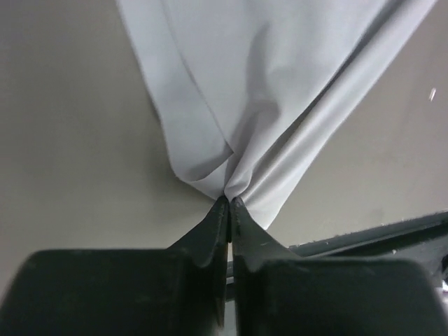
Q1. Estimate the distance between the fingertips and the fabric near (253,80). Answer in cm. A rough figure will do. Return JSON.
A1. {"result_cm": 6}

